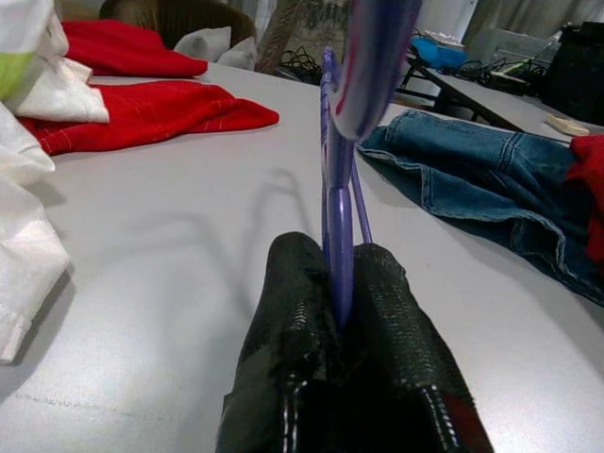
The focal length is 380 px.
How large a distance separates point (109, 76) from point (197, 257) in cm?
38.4

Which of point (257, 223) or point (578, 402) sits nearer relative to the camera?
point (578, 402)

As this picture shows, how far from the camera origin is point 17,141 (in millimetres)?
203

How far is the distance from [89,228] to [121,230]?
0.055ft

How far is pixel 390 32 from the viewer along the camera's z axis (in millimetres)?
45

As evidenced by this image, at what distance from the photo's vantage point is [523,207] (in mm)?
370

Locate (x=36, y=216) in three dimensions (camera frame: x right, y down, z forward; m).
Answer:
(-0.131, -0.005, 0.189)

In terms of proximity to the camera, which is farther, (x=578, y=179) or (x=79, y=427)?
(x=578, y=179)

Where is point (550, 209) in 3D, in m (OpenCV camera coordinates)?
(0.237, -0.017, 0.363)

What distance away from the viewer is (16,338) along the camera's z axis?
14.7 cm

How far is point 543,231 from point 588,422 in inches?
5.98

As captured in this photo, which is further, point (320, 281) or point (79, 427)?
point (79, 427)

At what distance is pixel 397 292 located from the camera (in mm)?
69

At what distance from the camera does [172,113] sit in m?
0.36

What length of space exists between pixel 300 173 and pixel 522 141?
25.5 cm

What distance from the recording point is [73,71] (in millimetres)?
339

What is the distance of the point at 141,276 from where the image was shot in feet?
0.65

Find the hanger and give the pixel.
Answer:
(337,203)
